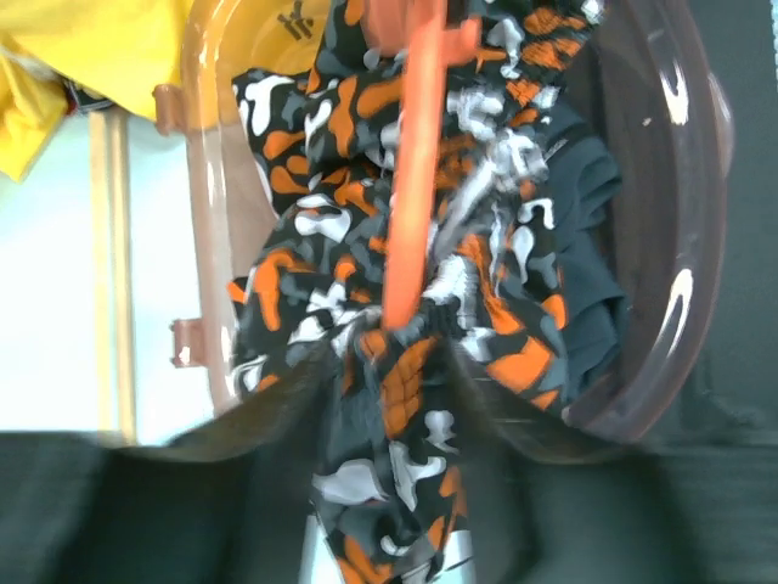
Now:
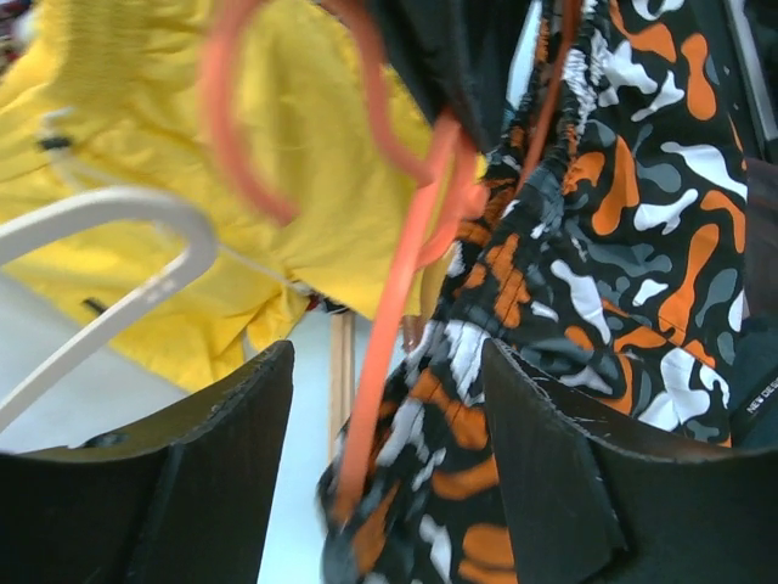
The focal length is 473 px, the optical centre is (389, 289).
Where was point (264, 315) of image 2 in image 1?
[4, 120]
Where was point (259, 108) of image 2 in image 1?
out of view
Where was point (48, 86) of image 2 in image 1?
out of view
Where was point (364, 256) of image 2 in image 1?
[113, 16]
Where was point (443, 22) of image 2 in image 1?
moved
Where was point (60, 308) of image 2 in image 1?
out of view
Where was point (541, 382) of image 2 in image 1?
on the gripper
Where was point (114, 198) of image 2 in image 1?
out of view
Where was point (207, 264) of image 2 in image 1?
out of view
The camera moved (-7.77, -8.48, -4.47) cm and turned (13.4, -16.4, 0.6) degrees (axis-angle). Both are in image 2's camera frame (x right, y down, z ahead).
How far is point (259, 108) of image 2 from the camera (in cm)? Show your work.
Match in image 1: out of view, so can't triangulate
Depth: about 35.1 cm
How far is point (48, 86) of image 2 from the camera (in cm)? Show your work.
Match in image 1: out of view, so can't triangulate
Depth: about 31.9 cm
